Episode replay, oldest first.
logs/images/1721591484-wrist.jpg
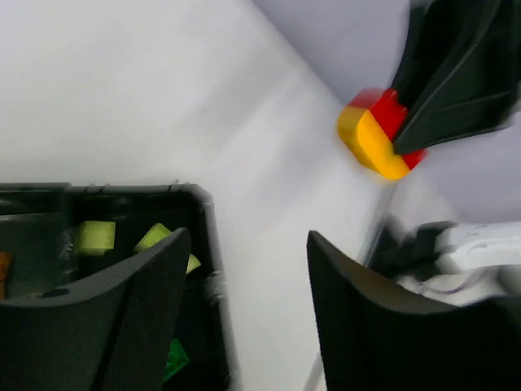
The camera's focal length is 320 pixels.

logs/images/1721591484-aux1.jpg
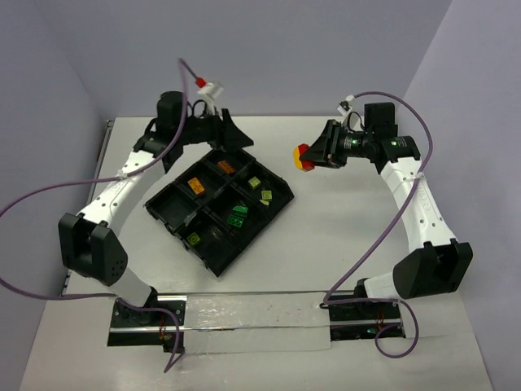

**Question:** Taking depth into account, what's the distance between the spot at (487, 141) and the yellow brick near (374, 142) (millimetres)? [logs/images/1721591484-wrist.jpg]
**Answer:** 570

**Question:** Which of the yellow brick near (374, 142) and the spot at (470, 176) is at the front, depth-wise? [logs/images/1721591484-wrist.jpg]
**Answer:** yellow brick near (374, 142)

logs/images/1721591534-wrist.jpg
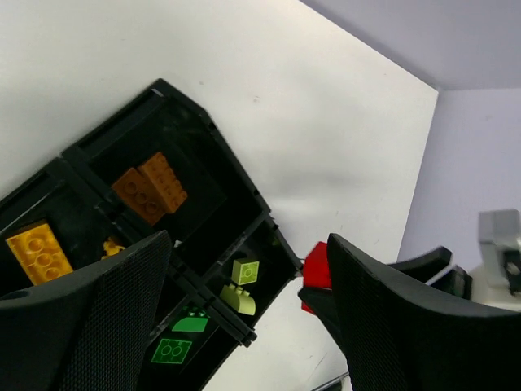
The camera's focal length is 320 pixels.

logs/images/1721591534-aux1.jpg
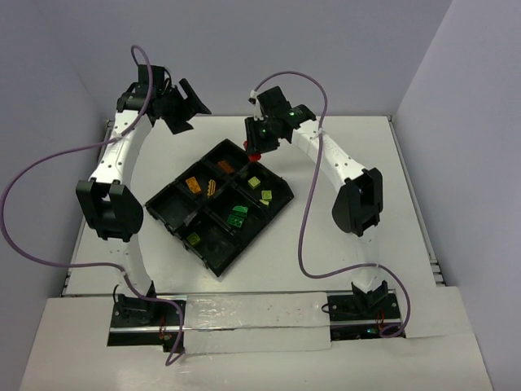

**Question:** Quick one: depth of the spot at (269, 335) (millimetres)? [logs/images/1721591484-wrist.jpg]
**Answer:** 493

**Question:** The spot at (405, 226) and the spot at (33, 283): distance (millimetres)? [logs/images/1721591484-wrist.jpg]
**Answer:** 802

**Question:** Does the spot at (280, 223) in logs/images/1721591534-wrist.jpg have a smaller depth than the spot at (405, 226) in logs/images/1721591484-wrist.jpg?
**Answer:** Yep.

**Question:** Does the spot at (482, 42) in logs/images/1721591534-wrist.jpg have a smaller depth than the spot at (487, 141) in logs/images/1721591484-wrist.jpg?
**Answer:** Yep.

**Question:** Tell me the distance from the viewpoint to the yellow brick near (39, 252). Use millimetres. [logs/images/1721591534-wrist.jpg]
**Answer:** 286

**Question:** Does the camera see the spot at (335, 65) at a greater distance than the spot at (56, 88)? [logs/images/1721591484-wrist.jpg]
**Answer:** Yep.

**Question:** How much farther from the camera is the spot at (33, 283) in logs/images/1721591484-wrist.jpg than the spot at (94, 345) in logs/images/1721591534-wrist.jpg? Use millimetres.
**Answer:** 249

